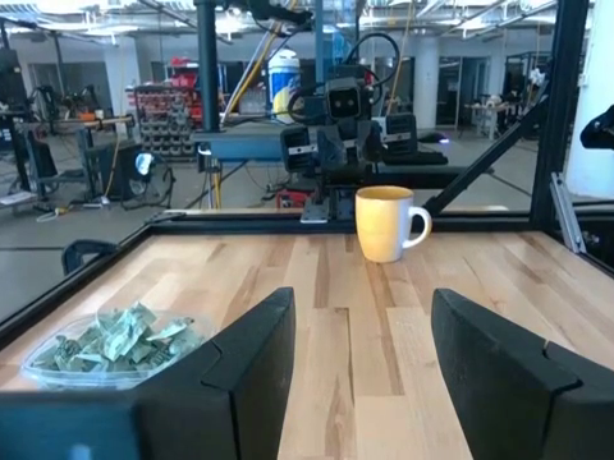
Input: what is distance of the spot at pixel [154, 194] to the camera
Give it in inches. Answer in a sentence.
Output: The range from the camera to the spot at pixel [154, 194] is 130.8 in.
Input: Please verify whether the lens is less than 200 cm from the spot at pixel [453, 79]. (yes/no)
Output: no
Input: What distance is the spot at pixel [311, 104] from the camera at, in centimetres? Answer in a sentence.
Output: The estimated depth of the spot at pixel [311, 104] from the camera is 56.1 cm.
